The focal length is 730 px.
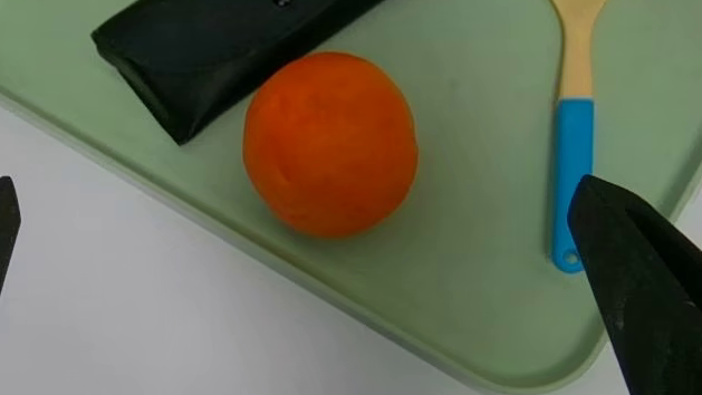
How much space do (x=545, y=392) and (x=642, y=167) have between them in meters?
0.106

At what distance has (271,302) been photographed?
0.342 metres

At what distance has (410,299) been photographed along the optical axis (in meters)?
0.333

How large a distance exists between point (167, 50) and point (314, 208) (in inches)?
4.56

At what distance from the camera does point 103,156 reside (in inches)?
14.52

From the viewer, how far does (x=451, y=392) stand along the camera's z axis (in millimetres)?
321

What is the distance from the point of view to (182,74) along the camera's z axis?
344mm

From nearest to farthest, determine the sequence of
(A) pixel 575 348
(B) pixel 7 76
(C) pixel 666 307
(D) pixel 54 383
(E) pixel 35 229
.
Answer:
1. (C) pixel 666 307
2. (A) pixel 575 348
3. (D) pixel 54 383
4. (E) pixel 35 229
5. (B) pixel 7 76

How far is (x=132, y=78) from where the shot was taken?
363 millimetres

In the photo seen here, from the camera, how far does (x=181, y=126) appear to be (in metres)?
0.357

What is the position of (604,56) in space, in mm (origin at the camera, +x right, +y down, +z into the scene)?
(111, -63, 353)

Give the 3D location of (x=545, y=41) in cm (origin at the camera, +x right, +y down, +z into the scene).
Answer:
(8.7, -7.2, 35.9)

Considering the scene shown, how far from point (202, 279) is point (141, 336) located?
4.2cm

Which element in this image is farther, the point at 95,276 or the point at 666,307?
the point at 95,276

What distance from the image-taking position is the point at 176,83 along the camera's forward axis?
346 millimetres

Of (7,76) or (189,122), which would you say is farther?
(7,76)

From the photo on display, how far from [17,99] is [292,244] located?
0.603ft

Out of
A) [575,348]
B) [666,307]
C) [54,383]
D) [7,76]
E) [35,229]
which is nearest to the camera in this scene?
[666,307]

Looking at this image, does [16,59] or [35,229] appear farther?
[16,59]

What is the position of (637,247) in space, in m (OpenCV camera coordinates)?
(0.038, 0.007, 0.105)

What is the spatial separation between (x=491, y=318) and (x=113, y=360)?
18.0 centimetres

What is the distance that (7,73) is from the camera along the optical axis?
0.395 meters

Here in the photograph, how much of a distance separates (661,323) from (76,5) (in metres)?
0.382
